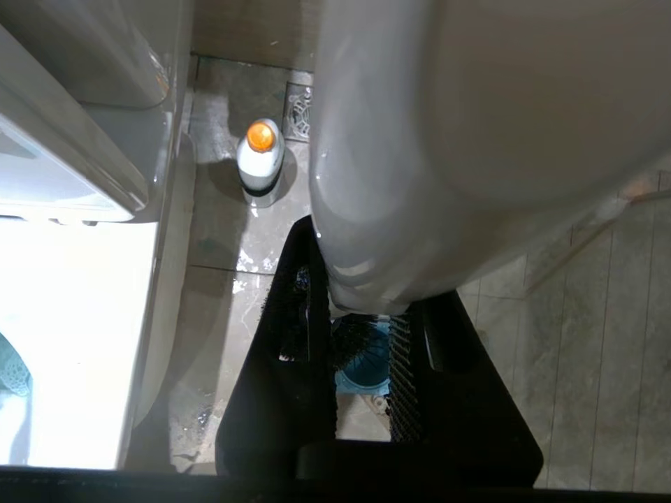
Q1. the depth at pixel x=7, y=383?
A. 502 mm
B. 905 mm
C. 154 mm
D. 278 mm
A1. A. 502 mm

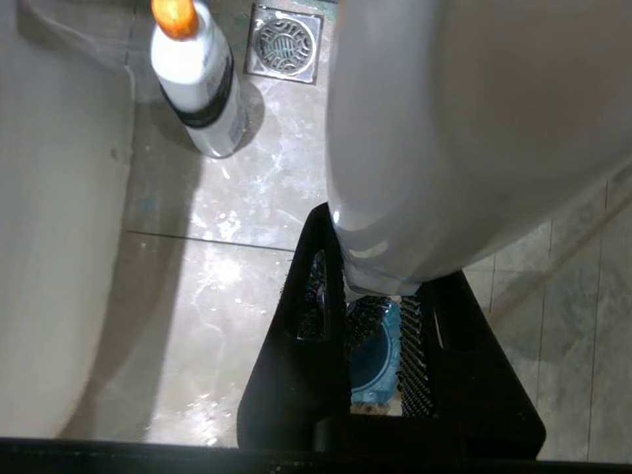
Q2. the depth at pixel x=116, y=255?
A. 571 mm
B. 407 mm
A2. A. 571 mm

